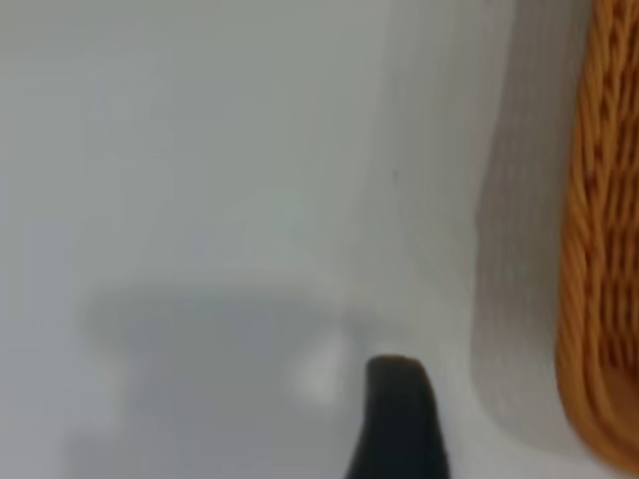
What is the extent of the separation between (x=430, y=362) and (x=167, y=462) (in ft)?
0.395

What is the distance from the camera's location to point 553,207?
0.429 m

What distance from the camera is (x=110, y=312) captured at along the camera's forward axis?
0.411 meters

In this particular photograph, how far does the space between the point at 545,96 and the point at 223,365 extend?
0.622 feet

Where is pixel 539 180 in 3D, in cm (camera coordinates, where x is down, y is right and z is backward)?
(-2.7, 9.9, -43.0)

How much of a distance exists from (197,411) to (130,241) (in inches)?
3.14

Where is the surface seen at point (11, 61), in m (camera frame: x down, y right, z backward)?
(-0.081, -0.140, -0.425)

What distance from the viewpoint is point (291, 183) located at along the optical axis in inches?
16.71

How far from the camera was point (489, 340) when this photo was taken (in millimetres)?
419

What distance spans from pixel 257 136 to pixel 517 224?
0.403ft

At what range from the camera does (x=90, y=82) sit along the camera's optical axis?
0.426 metres

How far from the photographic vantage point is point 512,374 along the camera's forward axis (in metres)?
0.418

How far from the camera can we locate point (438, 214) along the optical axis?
426 millimetres

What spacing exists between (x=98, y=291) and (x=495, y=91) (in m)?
0.201

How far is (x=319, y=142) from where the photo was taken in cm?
42.8

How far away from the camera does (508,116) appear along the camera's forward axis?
434 millimetres

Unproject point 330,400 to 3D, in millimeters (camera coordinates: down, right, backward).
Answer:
(70, 5, -411)

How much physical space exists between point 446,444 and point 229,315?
0.108m
